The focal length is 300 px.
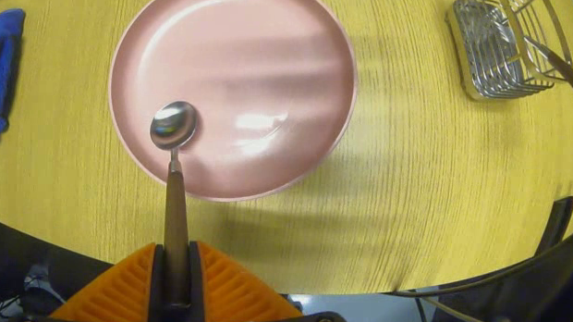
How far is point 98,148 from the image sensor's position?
24.7 cm

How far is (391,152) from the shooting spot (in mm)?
232

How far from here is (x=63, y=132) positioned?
24.9cm

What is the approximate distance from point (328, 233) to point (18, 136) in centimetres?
35.5

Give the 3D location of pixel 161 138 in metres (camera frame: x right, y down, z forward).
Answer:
(-0.099, -0.020, 0.227)

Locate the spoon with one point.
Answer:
[174,172]

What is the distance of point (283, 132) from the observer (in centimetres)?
23.5

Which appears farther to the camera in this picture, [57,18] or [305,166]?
[57,18]

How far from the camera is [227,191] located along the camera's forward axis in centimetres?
22.9

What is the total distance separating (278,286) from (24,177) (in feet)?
1.008

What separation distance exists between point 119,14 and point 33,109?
0.164 m

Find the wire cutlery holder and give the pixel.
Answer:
(490, 38)

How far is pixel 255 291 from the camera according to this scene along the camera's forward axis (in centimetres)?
10.6

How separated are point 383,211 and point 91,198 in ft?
0.864

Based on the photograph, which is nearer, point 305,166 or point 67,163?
point 305,166

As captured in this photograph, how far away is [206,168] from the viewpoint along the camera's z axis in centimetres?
23.8

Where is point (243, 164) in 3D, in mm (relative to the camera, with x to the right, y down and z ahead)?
(-33, 3, 236)

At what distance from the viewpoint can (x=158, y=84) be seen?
237 mm
